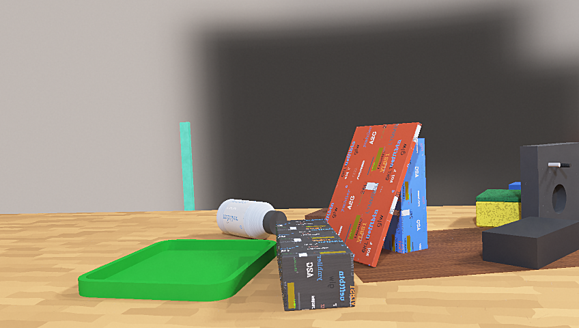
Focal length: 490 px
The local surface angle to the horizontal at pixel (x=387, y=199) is 64 degrees.
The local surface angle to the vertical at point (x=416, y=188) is 0 degrees.
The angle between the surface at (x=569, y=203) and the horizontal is 89 degrees.
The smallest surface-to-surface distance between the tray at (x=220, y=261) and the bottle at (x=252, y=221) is 3.9 cm.
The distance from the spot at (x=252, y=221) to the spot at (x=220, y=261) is 10.7 cm.
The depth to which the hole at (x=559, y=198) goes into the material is 1.2 cm.
